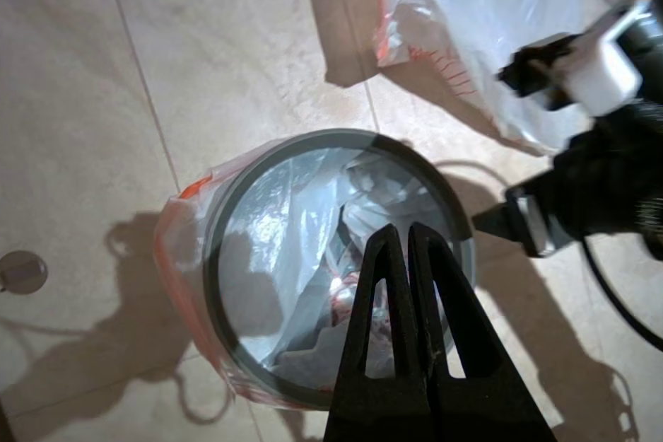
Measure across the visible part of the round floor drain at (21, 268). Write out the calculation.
Actual span: about 6.0 cm
Edge pixels: (21, 249), (21, 294)
Span in the image = 294 - 249 = 45 px
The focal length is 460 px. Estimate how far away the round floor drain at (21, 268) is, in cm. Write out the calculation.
Depth = focal length * actual span / span in the image = 460 * 6.0 / 45 = 61.3 cm
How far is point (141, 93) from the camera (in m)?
0.643
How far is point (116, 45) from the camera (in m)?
0.633
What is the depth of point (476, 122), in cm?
74.6
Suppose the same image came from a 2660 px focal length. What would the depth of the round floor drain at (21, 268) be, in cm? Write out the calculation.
Depth = focal length * actual span / span in the image = 2660 * 6.0 / 45 = 354.7 cm
